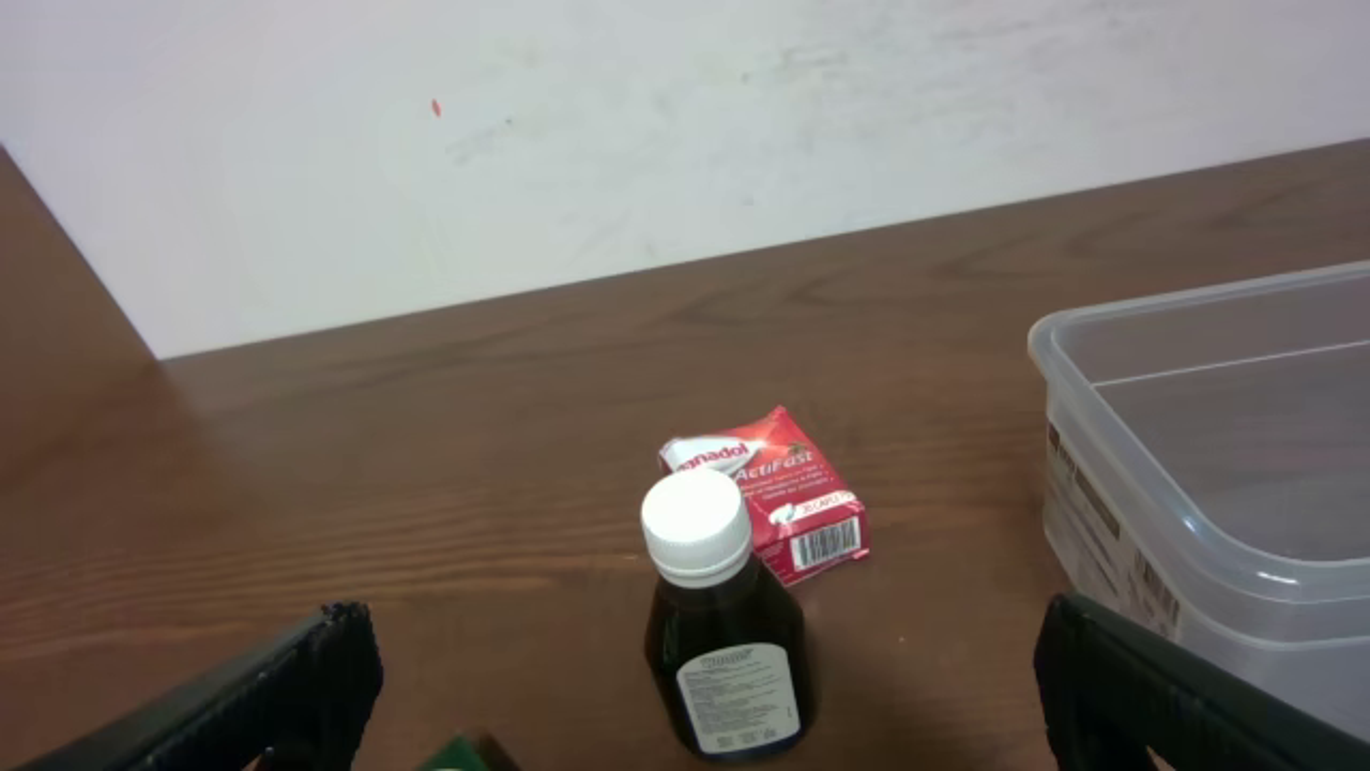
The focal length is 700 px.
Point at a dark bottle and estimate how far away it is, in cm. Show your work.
Position in the image: (724, 628)
Edge pixels: (649, 624), (797, 604)
Apparent size = √((797 − 649)² + (624 − 604)²) = 149 px
True size ≈ 4.8 cm
Distance = focal length × true size ÷ apparent size = 700 × 4.8 ÷ 149 = 22.6 cm
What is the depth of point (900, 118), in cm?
54.6
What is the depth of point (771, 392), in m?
0.428
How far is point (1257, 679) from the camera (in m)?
0.182
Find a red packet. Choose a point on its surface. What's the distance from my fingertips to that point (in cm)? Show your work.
Where the fingertips would meet: at (682, 633), depth ≈ 9.5 cm
Red packet: at (810, 534), depth ≈ 29.2 cm
Ahead = object depth − fingertip depth = 29.2 − 9.5 = 19.7 cm
Right of the fingertips ≈ 5.2 cm
Down from the fingertips ≈ 2.8 cm
Distance = √(ahead² + right² + down²) = √(19.7² + 5.2² + 2.8²) = 20.6 cm
